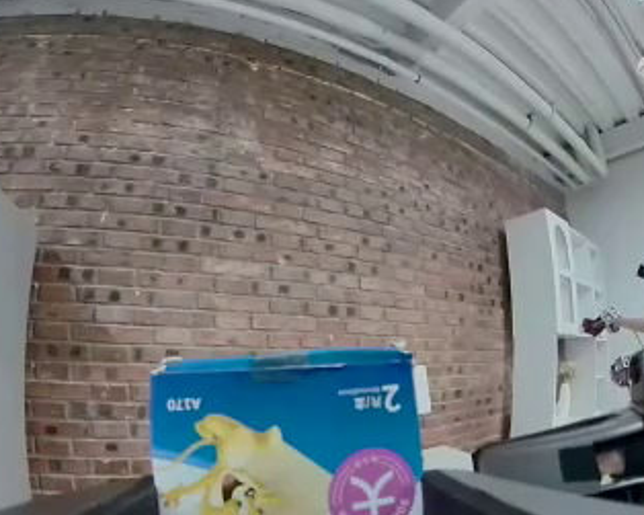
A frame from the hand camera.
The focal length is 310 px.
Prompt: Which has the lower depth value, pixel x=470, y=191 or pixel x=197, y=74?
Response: pixel x=197, y=74

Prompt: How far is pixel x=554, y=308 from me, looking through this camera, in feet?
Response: 4.4ft

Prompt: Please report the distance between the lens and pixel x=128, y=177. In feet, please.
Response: 3.0ft

